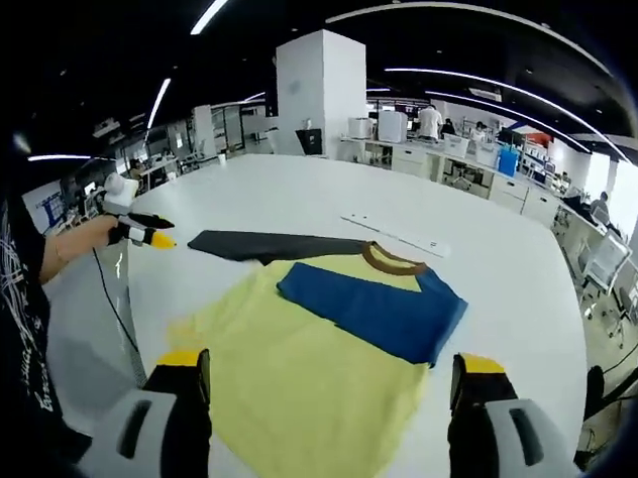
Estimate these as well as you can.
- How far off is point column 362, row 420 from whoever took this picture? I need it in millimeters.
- I'd estimate 166 millimeters.
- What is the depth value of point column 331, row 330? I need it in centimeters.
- The depth is 27.8 centimeters.
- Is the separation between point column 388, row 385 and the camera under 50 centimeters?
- yep
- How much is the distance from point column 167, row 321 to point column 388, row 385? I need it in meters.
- approx 0.370 meters
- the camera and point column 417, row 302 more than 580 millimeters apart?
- nope
